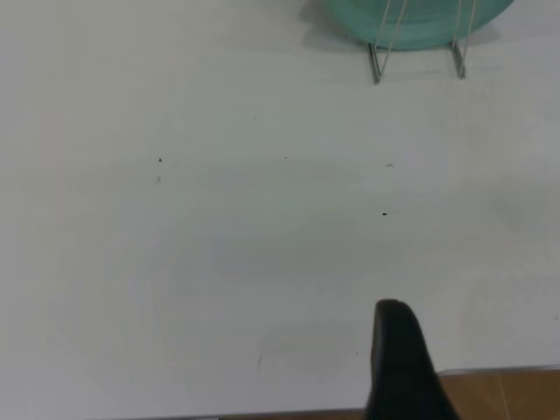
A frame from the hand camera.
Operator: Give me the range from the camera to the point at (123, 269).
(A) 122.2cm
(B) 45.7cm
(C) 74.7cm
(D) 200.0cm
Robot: B
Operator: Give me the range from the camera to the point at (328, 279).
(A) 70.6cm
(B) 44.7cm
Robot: B
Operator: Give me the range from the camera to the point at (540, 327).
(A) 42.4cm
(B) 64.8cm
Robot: A
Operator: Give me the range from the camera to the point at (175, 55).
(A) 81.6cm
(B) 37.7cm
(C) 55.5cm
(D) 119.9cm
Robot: C
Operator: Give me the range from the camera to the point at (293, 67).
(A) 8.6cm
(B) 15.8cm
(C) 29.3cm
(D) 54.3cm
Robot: D
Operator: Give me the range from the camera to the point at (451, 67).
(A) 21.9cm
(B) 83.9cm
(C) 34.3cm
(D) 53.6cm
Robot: D
